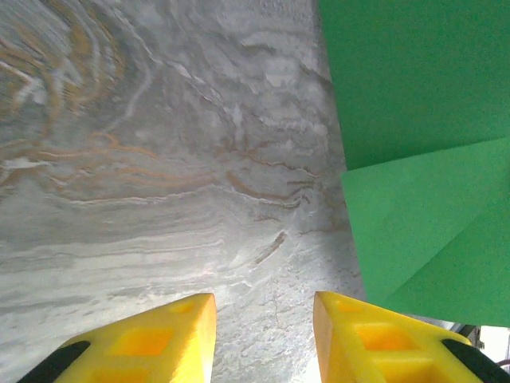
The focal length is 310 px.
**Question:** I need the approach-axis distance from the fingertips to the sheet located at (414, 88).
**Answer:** Estimated 0.095 meters.

